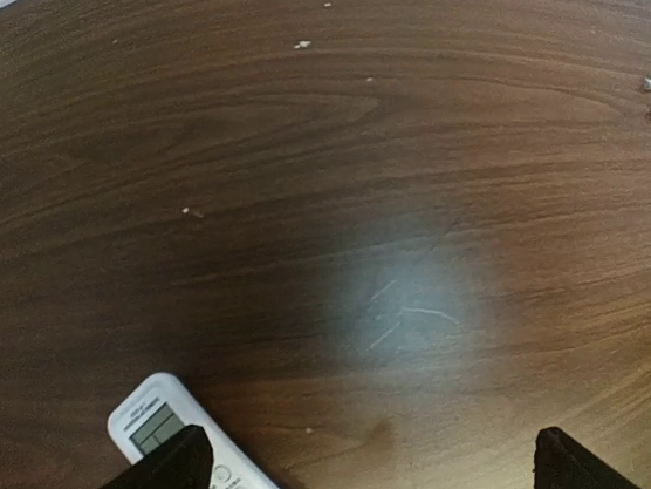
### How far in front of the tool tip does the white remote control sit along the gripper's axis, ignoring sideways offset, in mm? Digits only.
53

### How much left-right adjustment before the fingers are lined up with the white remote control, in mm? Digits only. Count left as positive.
101

